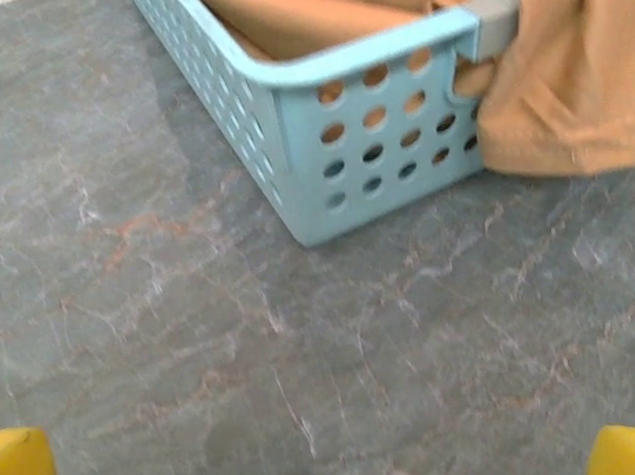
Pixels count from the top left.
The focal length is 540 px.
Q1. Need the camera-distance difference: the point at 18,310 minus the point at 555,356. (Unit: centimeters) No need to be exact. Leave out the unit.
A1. 3

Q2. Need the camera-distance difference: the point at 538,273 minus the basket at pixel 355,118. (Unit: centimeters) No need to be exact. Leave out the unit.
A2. 3

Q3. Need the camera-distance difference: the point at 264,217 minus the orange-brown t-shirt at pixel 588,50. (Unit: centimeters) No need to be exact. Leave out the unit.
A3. 7

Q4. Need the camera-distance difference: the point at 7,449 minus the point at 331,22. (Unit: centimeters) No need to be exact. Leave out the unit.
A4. -9

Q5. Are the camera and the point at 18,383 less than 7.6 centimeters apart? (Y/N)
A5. N.

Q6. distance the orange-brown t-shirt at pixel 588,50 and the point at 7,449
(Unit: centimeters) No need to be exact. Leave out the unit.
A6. 17

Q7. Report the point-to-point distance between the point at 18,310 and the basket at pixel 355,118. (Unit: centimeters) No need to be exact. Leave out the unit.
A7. 15

